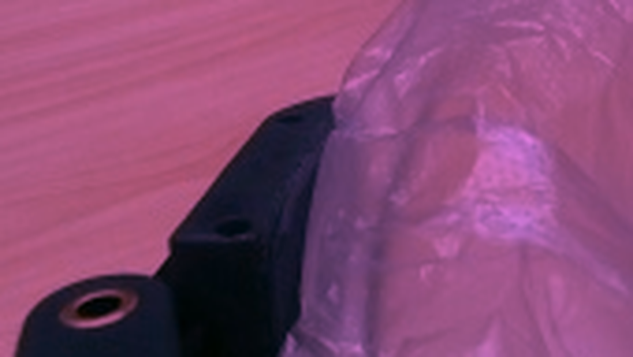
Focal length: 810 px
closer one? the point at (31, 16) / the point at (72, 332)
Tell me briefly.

Should be the point at (72, 332).

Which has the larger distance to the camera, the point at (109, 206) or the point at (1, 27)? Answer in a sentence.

The point at (1, 27) is the farther one.

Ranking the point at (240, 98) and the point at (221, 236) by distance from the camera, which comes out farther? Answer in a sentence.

That would be the point at (240, 98).

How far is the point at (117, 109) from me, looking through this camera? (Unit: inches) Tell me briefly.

Roughly 13.2 inches.

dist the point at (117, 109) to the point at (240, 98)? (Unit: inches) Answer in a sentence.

I'd say 1.8 inches.

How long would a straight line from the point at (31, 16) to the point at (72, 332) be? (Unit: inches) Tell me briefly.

Just about 13.3 inches.

